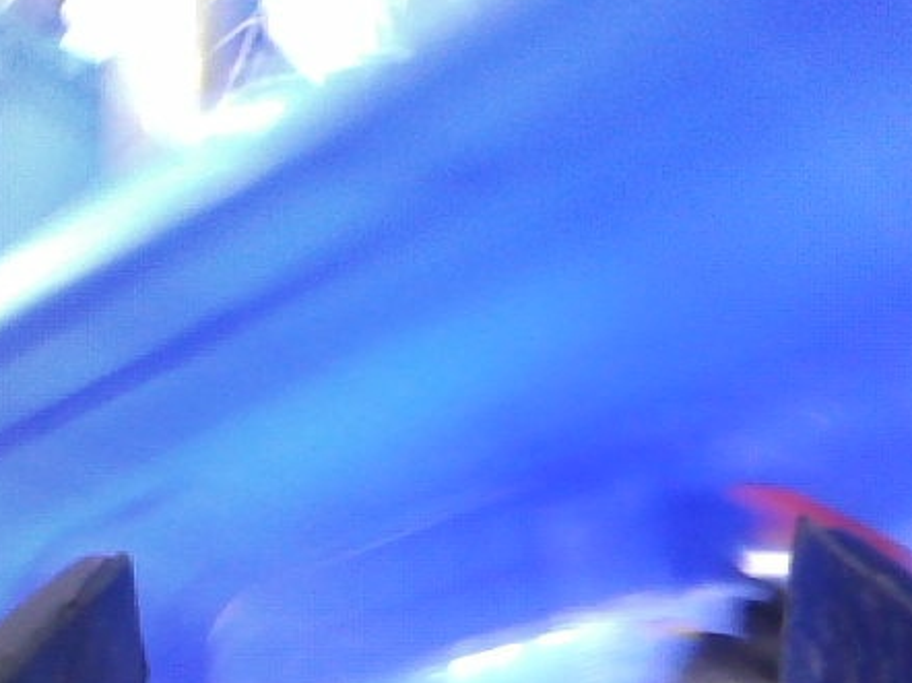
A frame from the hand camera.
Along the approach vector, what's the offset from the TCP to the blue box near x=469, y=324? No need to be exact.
5in
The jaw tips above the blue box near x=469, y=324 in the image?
no
